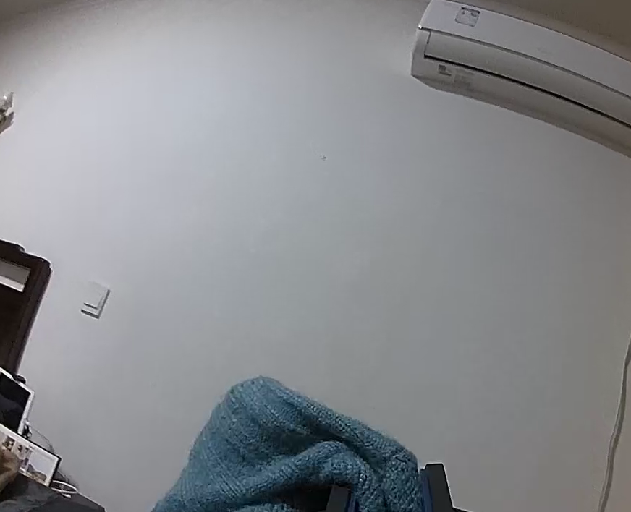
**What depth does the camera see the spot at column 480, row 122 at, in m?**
1.40 m, roughly.

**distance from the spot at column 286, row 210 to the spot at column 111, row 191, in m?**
Roughly 0.67 m.

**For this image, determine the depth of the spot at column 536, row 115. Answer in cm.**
The camera is 141 cm from the spot at column 536, row 115.

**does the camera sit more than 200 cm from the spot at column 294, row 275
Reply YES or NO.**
NO.

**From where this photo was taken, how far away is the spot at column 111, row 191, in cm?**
148 cm, roughly.

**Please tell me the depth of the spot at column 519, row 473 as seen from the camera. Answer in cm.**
93 cm from the camera.

